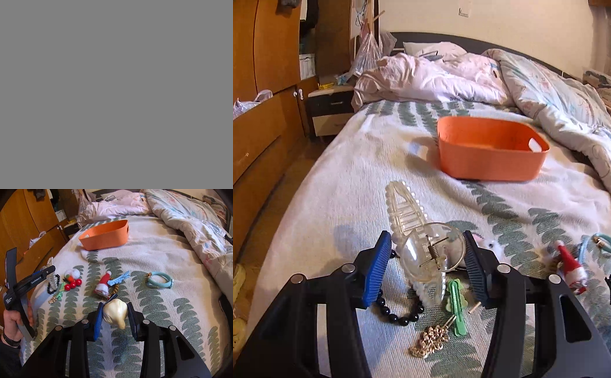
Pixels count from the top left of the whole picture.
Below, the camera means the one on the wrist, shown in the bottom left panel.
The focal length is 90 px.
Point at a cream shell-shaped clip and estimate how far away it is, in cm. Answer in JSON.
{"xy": [116, 312], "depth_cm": 9.5}
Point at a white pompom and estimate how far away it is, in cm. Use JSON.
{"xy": [76, 273], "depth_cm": 24.5}
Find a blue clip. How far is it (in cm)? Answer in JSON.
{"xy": [119, 278], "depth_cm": 20.0}
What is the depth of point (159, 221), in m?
0.455
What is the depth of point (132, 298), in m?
0.171
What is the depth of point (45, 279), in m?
0.291
